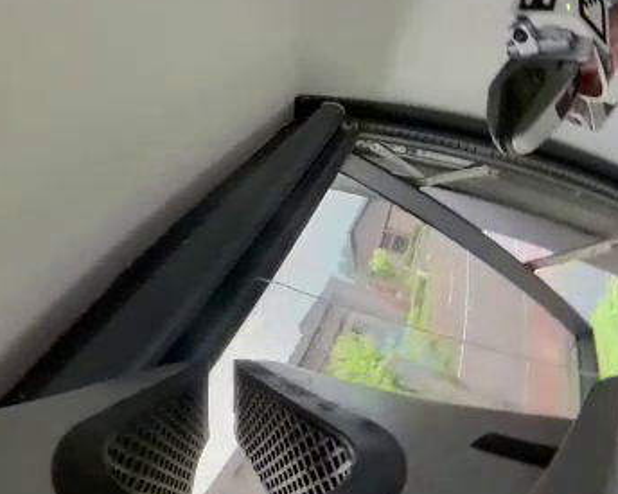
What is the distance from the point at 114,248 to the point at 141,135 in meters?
0.09

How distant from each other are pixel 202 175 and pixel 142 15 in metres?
0.15

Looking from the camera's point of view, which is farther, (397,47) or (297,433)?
(397,47)

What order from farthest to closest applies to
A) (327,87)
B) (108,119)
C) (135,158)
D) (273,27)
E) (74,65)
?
(327,87)
(273,27)
(135,158)
(108,119)
(74,65)

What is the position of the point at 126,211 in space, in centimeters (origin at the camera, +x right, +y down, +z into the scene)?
(-13.6, -2.7, 17.2)

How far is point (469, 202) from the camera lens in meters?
0.54

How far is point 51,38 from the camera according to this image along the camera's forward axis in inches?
3.14

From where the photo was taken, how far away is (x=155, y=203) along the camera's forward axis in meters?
0.20

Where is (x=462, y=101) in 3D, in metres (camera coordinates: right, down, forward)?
(0.282, -0.244, 0.441)

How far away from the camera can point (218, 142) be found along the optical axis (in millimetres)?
257

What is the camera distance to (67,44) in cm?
9.0

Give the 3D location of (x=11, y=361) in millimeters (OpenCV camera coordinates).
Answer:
(-187, 83, 102)

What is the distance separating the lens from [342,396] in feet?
0.27

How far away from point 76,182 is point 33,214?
3.5 cm

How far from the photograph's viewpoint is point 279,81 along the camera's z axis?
0.34 m

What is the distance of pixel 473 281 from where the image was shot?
497mm

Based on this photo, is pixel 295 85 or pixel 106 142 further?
pixel 295 85

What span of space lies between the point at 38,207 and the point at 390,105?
0.55 metres

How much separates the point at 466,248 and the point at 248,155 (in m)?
0.44

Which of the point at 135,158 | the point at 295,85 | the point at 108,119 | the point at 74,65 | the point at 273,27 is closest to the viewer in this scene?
the point at 74,65

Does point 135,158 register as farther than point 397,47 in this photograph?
No

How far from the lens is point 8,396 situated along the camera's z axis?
3.98 inches

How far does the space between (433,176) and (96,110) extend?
53.8 centimetres
